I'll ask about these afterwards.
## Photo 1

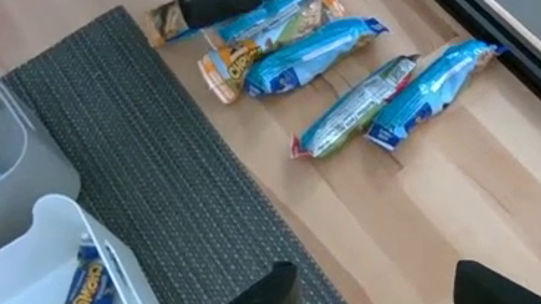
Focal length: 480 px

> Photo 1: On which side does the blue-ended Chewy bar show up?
right
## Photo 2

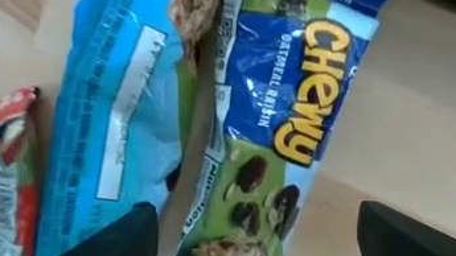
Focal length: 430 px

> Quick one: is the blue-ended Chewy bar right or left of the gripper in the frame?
left
